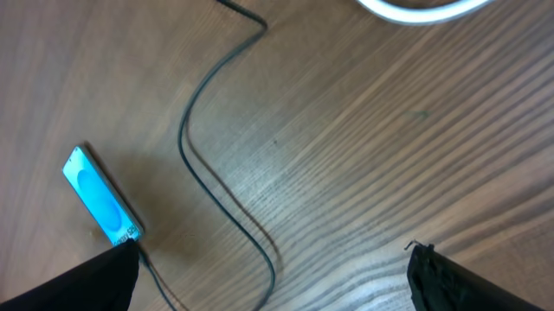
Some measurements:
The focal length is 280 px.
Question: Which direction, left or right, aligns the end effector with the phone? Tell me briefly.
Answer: Left, no doubt.

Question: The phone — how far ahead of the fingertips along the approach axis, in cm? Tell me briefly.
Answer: 23.6 cm from the fingertips.

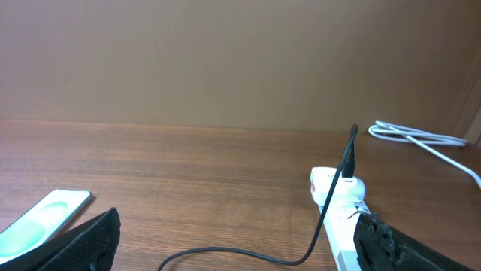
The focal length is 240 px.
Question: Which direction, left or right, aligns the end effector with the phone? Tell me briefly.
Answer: Left, no doubt.

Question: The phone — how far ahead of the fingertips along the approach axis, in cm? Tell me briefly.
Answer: 18.5 cm from the fingertips.

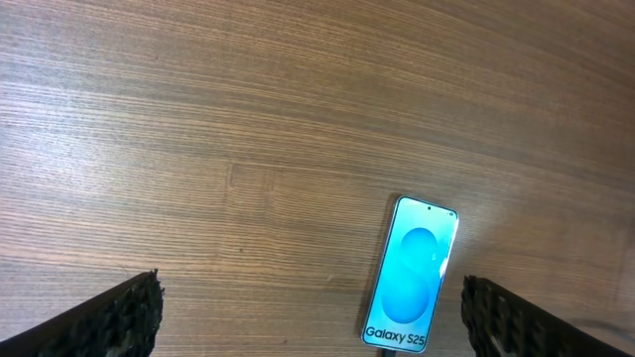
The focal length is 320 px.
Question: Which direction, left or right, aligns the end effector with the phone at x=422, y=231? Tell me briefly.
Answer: Right, no doubt.

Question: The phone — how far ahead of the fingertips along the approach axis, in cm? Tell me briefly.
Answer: 19.1 cm from the fingertips.

